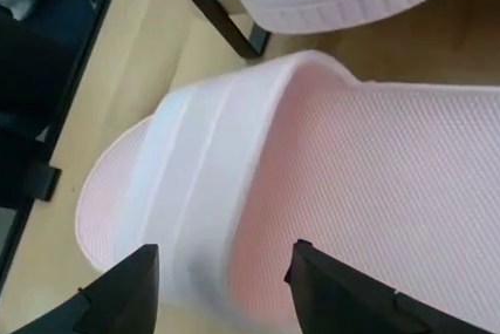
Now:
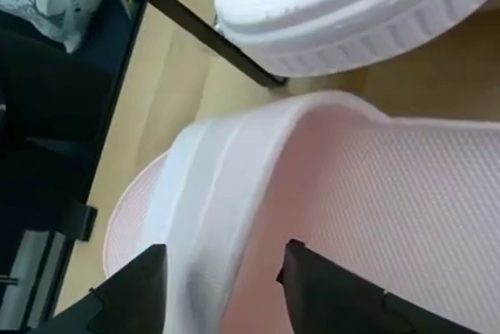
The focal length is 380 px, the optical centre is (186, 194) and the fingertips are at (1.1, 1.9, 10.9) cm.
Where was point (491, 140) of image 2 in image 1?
[452, 101]
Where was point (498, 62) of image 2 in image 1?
[445, 48]
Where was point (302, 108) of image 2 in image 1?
[295, 61]
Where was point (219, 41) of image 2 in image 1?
[209, 2]
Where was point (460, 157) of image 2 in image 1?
[426, 119]
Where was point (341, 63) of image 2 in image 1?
[334, 22]
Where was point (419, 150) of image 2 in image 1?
[387, 112]
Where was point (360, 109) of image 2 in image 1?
[338, 71]
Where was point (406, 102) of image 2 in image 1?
[370, 72]
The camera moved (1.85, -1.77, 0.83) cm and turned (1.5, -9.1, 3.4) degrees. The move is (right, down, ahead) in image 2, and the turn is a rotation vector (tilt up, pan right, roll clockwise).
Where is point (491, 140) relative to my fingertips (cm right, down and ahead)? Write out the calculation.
Match in image 1: (452, 101)
Lens distortion: small
Without the rotation = (452, 101) rotated by (-1.5, 9.1, -3.4) degrees = (545, 80)
Parallax in y = 80 - 140 = -60 px
Pixels from centre = 80 - 194 = -114 px
Depth = (focal length * move down - pixels from centre * move ahead) / parallax = (380 * (-1.77) - (-114) * 0.83) / (-60) = (-672.6 - (-94.62)) / (-60) = -577.98 / (-60) = 9.6 cm
Right of the camera = (x - centre x) * depth / focal length = (491 - 186) * 9.6 / 380 = 7.7 cm
Down from the camera = (y - centre y) * depth / focal length = (140 - 194) * 9.6 / 380 = -1.4 cm
Offset = (right, down, depth) - fingertips = (7.7, -1.4, 9.6) - (1.1, 1.9, 10.9) = (6.6, -3.3, -1.3) cm
Between the fingers? no
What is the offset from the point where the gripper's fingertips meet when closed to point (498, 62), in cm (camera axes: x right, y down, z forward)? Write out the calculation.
Match in image 1: (445, 48)
Lens distortion: small
Without the rotation = (445, 48) rotated by (-1.5, 9.1, -3.4) degrees = (531, 22)
Parallax in y = 22 - 62 = -40 px
Pixels from centre = 22 - 194 = -172 px
Depth = (focal length * move down - pixels from centre * move ahead) / parallax = (380 * (-1.77) - (-172) * 0.83) / (-40) = (-672.6 - (-142.76)) / (-40) = -529.84 / (-40) = 13.2 cm
Right of the camera: about 11.0 cm
Down from the camera: about -4.6 cm
Offset = (right, down, depth) - fingertips = (11.0, -4.6, 13.2) - (1.1, 1.9, 10.9) = (9.9, -6.5, 2.3) cm
Between the fingers? no
